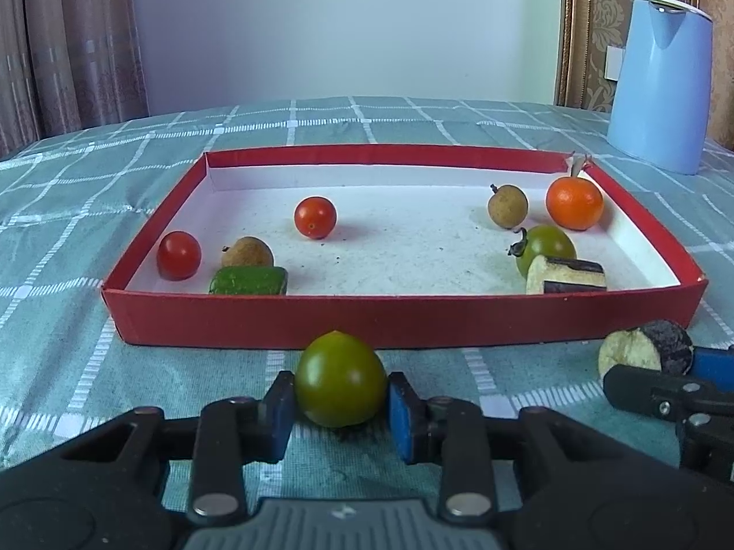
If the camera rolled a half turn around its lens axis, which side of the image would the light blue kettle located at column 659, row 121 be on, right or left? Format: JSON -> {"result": "left"}
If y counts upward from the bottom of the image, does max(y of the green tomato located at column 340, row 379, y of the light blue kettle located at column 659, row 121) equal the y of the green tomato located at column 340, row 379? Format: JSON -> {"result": "no"}
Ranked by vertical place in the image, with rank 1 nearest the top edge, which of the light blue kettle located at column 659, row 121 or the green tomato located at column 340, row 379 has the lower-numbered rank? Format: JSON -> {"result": "the light blue kettle"}
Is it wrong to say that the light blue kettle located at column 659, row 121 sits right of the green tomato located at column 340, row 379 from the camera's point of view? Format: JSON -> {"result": "no"}
